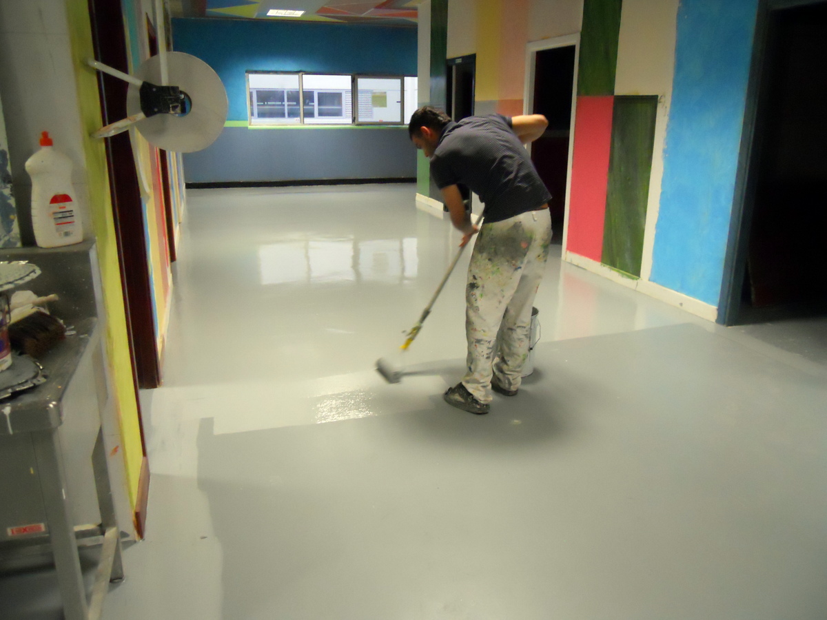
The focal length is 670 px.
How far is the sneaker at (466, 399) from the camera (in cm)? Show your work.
Opposite edges: (449, 387), (484, 414)
Physical size across the view ≈ 22.6 cm
Size in pixels = √((484 - 449)² + (414 - 387)²) = 44 px
Depth = focal length · physical size / size in pixels = 670 · 22.6 / 44 = 344.1 cm
